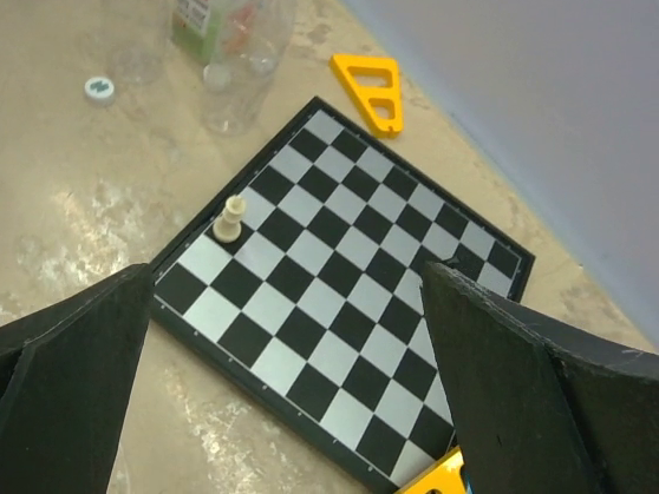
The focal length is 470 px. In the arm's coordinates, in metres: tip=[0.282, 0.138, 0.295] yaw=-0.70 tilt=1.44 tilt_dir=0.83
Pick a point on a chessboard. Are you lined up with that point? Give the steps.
Chessboard: pixel (302, 310)
Where the gripper would land if lowered straight down: (193, 414)
Gap right in the image ≈ 0.086 m
Gap up in the image ≈ 0.088 m
Image right, in the arm's axes = (cos(yaw), sin(yaw)) = (cos(-0.70), sin(-0.70)) = (0.765, -0.644)
Image up, in the arm's axes = (-sin(yaw), cos(yaw)) = (0.644, 0.765)
Move = gap right × image right + gap up × image up = 0.086 × (0.765, -0.644) + 0.088 × (0.644, 0.765) = (0.122, 0.012) m
New position = tip + move = (0.282, 0.138) + (0.122, 0.012) = (0.404, 0.150) m
Distance to move = √(0.122² + 0.012²) = 0.123 m
Lined up (within 0.02 m)? 0.123 ≥ 0.02, so no
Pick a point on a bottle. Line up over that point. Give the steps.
Bottle: pixel (255, 33)
Where the gripper would land if lowered straight down: (193, 414)
Gap right in the image ≈ 0.004 m
Gap up in the image ≈ 0.274 m
Image right, in the arm's axes = (cos(yaw), sin(yaw)) = (cos(-0.70), sin(-0.70)) = (0.765, -0.644)
Image up, in the arm's axes = (-sin(yaw), cos(yaw)) = (0.644, 0.765)
Move = gap right × image right + gap up × image up = 0.004 × (0.765, -0.644) + 0.274 × (0.644, 0.765) = (0.180, 0.207) m
New position = tip + move = (0.282, 0.138) + (0.180, 0.207) = (0.462, 0.345) m
Distance to move = √(0.180² + 0.207²) = 0.274 m
Lined up already (within 0.02 m)? 0.274 ≥ 0.02, so no
